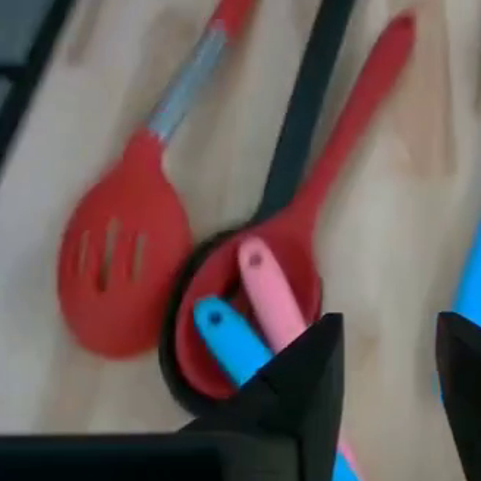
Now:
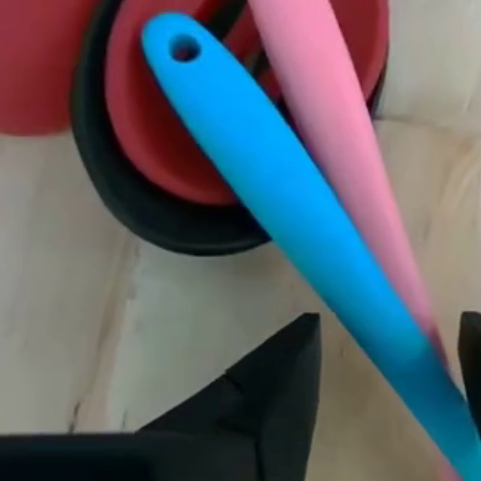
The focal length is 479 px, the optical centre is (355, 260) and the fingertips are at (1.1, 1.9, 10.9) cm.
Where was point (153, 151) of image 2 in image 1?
[196, 376]
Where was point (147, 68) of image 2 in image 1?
[195, 329]
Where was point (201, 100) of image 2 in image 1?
[222, 343]
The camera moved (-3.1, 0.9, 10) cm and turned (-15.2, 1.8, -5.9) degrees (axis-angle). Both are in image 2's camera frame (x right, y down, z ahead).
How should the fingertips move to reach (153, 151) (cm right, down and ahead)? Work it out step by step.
Match in image 1: (196, 376)
Lens distortion: small
Corrected for the turn = (196, 376) rotated by (15.2, -1.8, 5.9) degrees = (179, 230)
Shift in y = 230 − 151 = 79 px
Pixels from centre = 230 − 260 = -30 px
Depth = (focal length × move down − pixels from centre × move ahead) / shift = (479 × 0.9 − (-30) × 10) / 79 = (431.1 − (-300)) / 79 = 731.1 / 79 = 9.3 cm
Right of the camera = (x − centre x) × depth / focal length = (153 − 355) × 9.3 / 479 = -3.9 cm
Down from the camera = (y − centre y) × depth / focal length = (151 − 260) × 9.3 / 479 = -2.1 cm
From the fingertips = (right, down, depth) − fingertips = (-3.9, -2.1, 9.3) − (1.1, 1.9, 10.9) = (-5.0, -4.0, -1.6) cm
Between the fingers? no
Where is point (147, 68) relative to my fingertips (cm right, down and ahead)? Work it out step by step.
Match in image 1: (195, 329)
Lens distortion: small
Corrected for the turn = (195, 329) rotated by (15.2, -1.8, 5.9) degrees = (178, 184)
Shift in y = 184 − 68 = 116 px
Pixels from centre = 184 − 260 = -76 px
Depth = (focal length × move down − pixels from centre × move ahead) / shift = (479 × 0.9 − (-76) × 10) / 116 = (431.1 − (-760)) / 116 = 1191.1 / 116 = 10.3 cm
Right of the camera = (x − centre x) × depth / focal length = (147 − 355) × 10.3 / 479 = -4.5 cm
Down from the camera = (y − centre y) × depth / focal length = (68 − 260) × 10.3 / 479 = -4.1 cm
From the fingertips = (right, down, depth) − fingertips = (-4.5, -4.1, 10.3) − (1.1, 1.9, 10.9) = (-5.6, -6.0, -0.6) cm
Between the fingers? no
